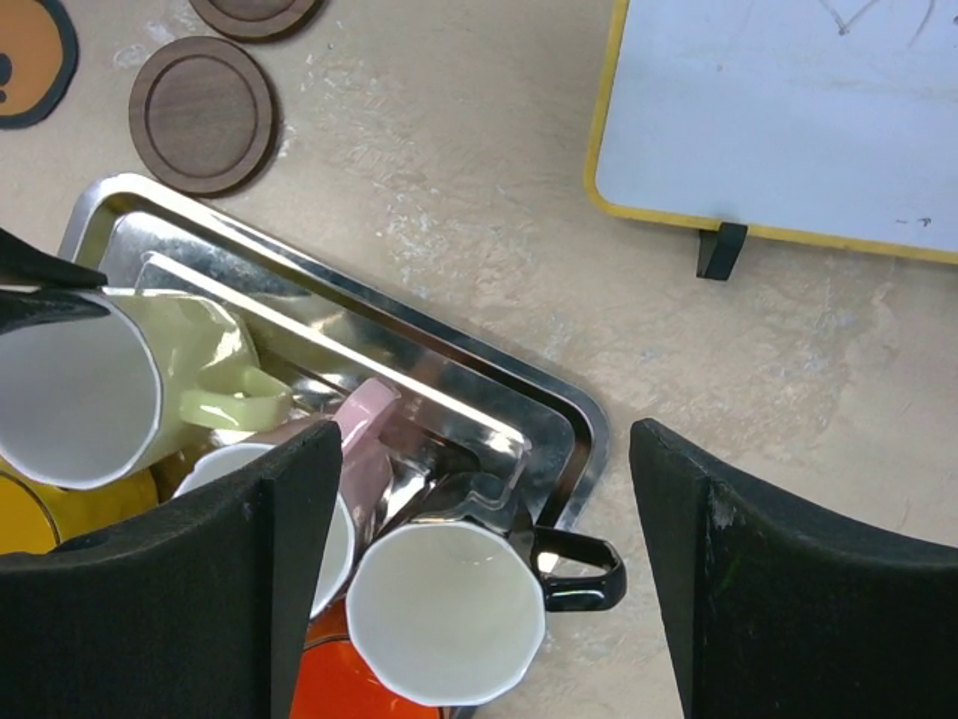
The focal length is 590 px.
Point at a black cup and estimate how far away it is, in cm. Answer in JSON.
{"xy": [449, 607], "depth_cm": 25.6}
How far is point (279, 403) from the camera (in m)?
0.263
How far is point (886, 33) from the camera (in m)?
0.240
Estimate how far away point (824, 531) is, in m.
0.077
